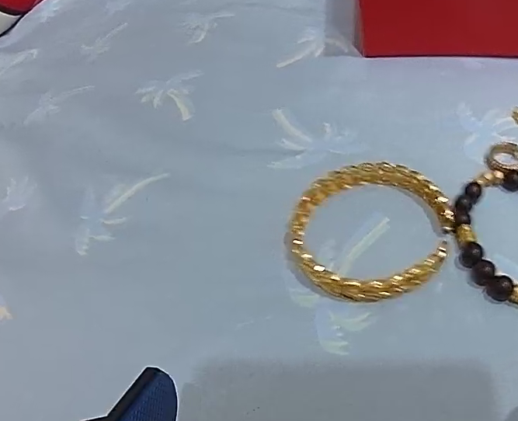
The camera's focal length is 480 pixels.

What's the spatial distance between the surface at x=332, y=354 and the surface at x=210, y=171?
102 mm
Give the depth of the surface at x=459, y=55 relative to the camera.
242 mm
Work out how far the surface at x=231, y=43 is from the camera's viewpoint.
298 mm
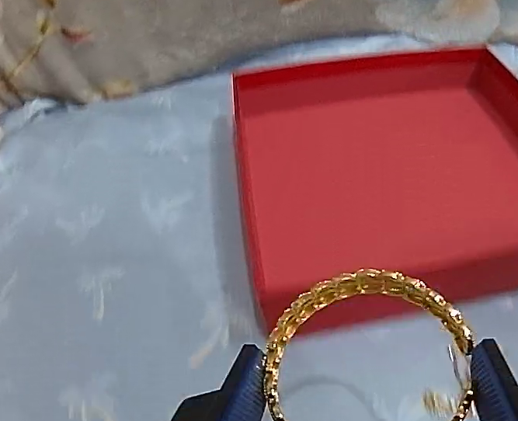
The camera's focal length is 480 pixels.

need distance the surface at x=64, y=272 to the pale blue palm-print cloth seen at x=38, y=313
41 mm
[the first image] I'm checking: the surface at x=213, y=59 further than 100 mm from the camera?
Yes
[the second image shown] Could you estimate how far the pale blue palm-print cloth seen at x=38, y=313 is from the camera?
310 mm
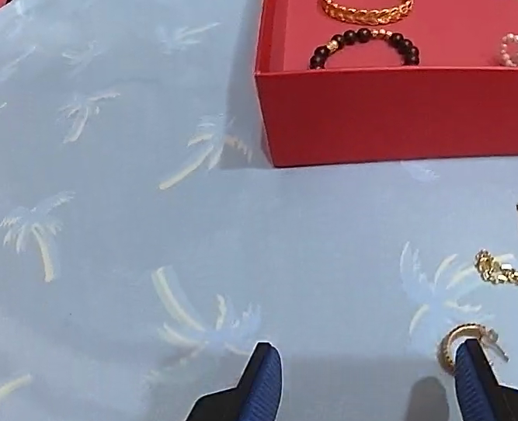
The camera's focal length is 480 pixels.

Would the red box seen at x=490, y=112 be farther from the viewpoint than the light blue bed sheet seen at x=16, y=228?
No
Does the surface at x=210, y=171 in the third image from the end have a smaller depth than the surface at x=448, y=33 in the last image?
Yes
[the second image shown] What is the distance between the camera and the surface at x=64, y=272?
341 mm
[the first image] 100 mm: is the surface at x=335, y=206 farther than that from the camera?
Yes
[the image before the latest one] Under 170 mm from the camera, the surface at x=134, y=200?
No
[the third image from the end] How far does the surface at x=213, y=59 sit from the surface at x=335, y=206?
151 mm
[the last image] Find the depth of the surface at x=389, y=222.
173 mm
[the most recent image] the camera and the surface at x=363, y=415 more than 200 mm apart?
No
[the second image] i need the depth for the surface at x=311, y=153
393 mm
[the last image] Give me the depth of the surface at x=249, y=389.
98 mm
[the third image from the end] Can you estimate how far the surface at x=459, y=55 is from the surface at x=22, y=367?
263 mm
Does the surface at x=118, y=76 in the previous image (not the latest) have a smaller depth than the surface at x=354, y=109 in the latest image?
No
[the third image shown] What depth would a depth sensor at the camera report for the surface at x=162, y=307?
162 mm
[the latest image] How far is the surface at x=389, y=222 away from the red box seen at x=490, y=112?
61 mm
